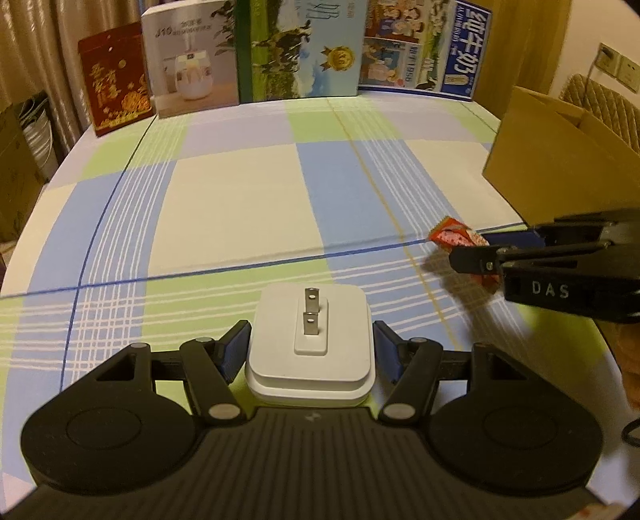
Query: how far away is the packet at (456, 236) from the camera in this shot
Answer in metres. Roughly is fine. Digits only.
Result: 0.19
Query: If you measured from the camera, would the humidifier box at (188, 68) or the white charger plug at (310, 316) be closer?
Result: white charger plug
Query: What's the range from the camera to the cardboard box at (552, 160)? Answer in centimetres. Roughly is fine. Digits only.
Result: 22
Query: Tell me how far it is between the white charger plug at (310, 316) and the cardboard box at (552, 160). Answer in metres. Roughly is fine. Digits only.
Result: 0.28
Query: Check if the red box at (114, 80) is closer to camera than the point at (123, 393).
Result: no
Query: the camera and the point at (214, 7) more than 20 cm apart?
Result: yes
